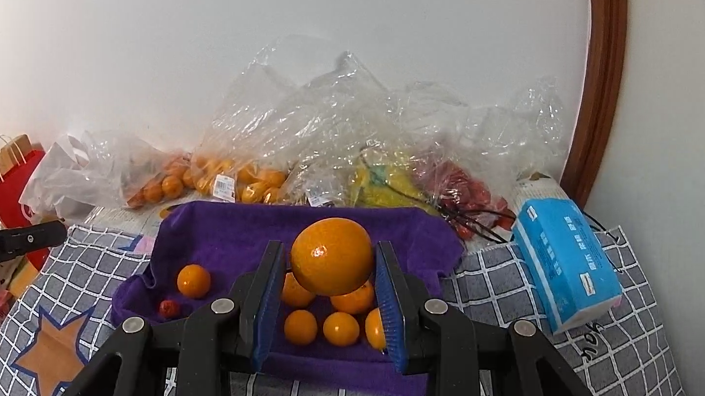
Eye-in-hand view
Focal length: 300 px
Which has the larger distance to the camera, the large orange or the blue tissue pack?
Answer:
The blue tissue pack
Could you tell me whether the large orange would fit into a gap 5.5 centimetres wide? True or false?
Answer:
True
